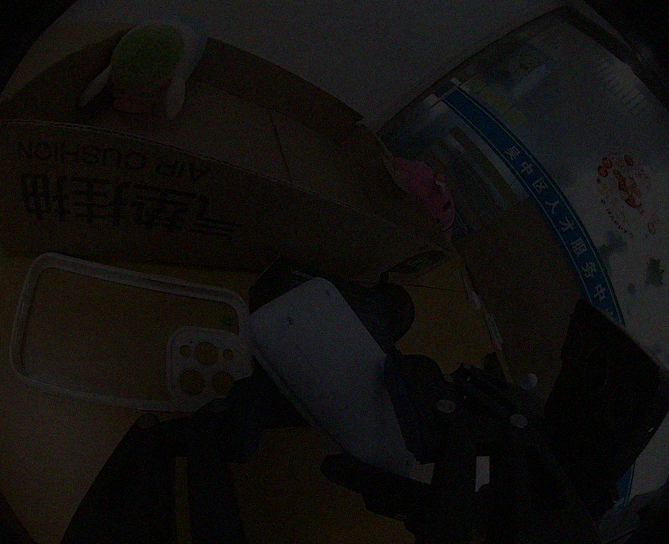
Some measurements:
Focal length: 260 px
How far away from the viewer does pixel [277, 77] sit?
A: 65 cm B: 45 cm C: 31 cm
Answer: C
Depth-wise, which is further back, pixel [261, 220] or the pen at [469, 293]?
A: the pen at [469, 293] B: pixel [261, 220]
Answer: A
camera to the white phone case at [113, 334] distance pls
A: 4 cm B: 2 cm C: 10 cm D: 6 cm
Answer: C
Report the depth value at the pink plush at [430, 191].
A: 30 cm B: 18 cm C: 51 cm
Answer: C
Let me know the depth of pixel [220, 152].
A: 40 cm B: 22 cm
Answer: B
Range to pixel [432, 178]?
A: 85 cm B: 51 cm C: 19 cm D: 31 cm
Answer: B
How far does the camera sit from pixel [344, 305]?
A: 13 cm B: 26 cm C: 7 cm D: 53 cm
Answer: A
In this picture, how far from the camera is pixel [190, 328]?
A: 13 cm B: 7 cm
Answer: A
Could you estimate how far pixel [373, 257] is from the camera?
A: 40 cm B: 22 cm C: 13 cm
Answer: B
